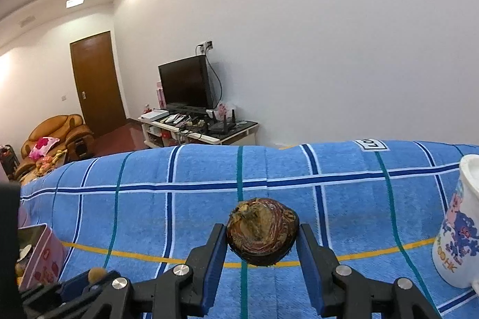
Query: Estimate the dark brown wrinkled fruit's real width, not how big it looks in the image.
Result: 38 mm.
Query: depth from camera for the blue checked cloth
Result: 216 mm.
